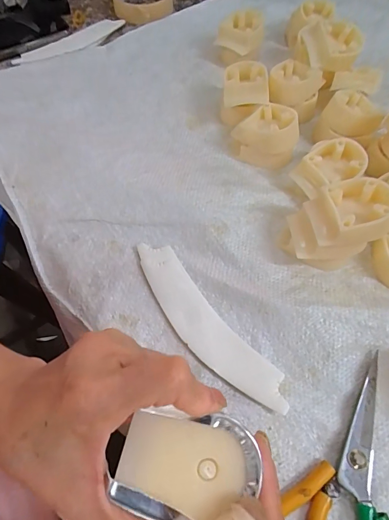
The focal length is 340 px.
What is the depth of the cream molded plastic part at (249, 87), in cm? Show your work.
Opposite edges: (246, 60), (246, 104)
Physical span ≈ 4.8 cm
Span in pixels = 104 − 60 = 44 px
Depth = focal length × physical span ÷ span in pixels = 340 × 4.8 ÷ 44 = 37.1 cm
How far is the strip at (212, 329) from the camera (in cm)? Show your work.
Opposite edges: (136, 246), (284, 414)
Physical span ≈ 17.7 cm
Span in pixels = √((284 − 136)² + (414 − 246)²) = 224 px
Depth = focal length × physical span ÷ span in pixels = 340 × 17.7 ÷ 224 = 26.9 cm
